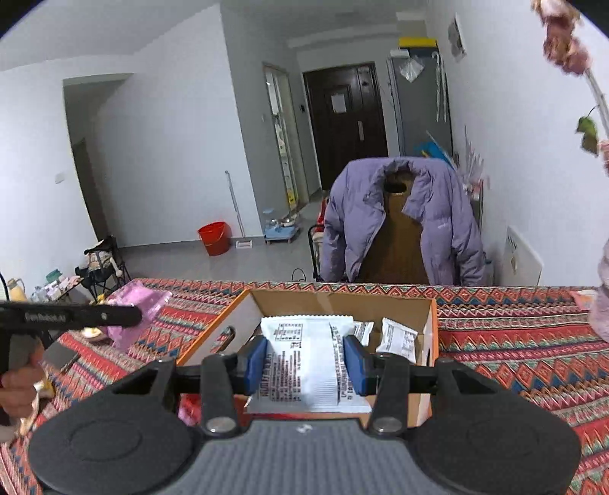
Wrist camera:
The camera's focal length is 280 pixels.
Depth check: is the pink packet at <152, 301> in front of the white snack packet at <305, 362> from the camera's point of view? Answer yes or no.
no
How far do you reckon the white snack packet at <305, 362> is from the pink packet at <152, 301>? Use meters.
0.179 meters
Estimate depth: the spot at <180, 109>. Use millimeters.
2432 millimeters
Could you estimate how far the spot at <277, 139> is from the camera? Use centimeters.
322.0 centimeters
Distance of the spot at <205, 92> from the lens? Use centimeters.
227.9 centimeters
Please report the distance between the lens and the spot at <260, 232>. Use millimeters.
2968 millimeters
